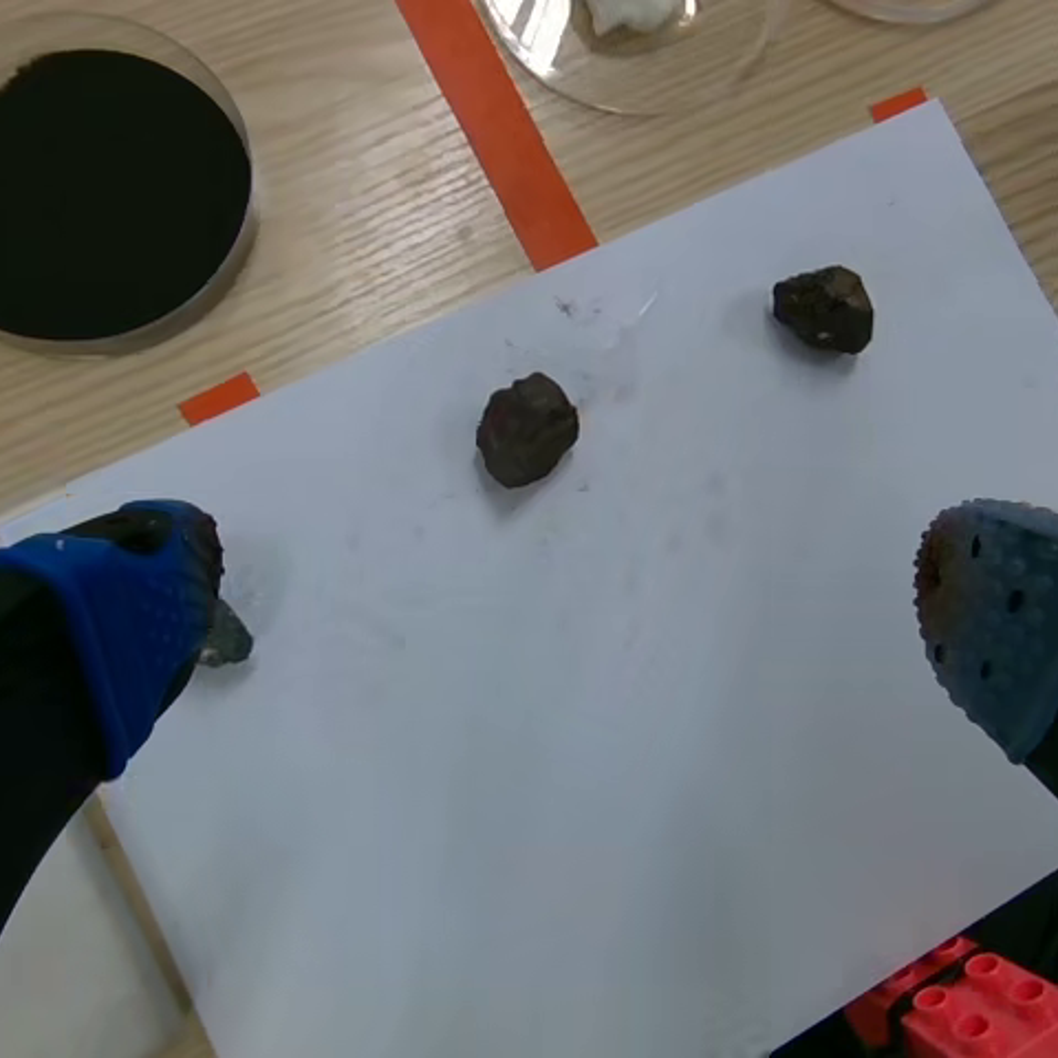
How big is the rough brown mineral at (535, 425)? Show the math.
Actual size ≈ 2.5 cm
Endpoints: (481, 453), (571, 408)
Size in the image = √((571 - 481)² + (453 - 408)²) = 101 px
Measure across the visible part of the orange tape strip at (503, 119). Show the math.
Actual size ≈ 1.9 cm
Endpoints: (468, 138), (525, 108)
Size in the image = √((525 - 468)² + (138 - 108)²) = 64 px
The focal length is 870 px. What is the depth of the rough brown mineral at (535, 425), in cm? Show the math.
Distance from the camera = focal length · actual size / size in the image = 870 · 2.5 / 101 = 21.5 cm
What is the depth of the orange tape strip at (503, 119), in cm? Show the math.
Distance from the camera = focal length · actual size / size in the image = 870 · 1.9 / 64 = 25.8 cm
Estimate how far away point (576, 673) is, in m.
0.226
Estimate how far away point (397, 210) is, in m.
0.236
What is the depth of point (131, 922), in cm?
20.0
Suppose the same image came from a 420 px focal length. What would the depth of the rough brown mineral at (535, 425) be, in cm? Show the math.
Distance from the camera = focal length · actual size / size in the image = 420 · 2.5 / 101 = 10.4 cm
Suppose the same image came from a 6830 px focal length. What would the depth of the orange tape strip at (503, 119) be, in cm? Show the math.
Distance from the camera = focal length · actual size / size in the image = 6830 · 1.9 / 64 = 202.8 cm
